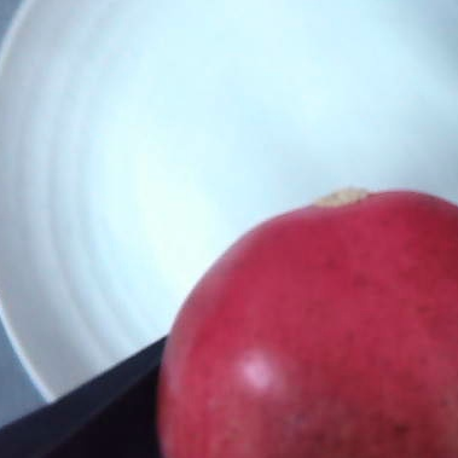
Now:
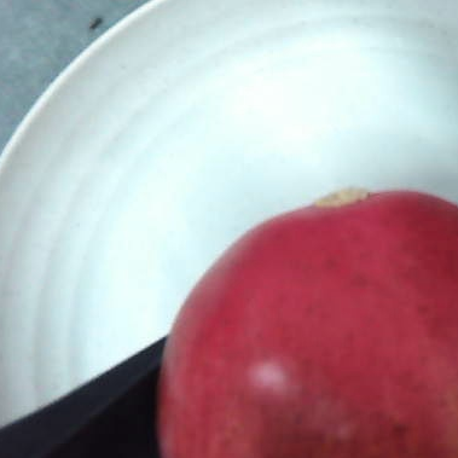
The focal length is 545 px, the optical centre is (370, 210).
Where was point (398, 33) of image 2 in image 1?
out of view
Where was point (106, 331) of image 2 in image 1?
[104, 183]
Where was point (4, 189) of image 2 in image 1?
[13, 65]
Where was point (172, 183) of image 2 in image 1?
[146, 63]
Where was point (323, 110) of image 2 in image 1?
out of view
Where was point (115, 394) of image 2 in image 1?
on the gripper
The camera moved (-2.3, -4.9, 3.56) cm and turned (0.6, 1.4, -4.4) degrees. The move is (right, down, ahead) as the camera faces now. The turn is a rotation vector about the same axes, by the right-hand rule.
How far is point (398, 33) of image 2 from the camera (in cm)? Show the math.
Match in image 1: out of view, so can't triangulate
Depth ≈ 14.4 cm
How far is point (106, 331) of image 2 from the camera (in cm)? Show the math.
Match in image 1: (104, 183)
Lens distortion: small
Without the rotation = (104, 183) rotated by (-0.6, -1.4, 4.4) degrees = (90, 167)
Parallax in y = 167 - 331 = -164 px
Pixels from centre = 167 - 210 = -43 px
Depth = (focal length * move down - pixels from centre * move ahead) / parallax = (545 * (-4.9) - (-43) * 3.56) / (-164) = (-2670.5 - (-153.08)) / (-164) = -2517.42 / (-164) = 15.4 cm
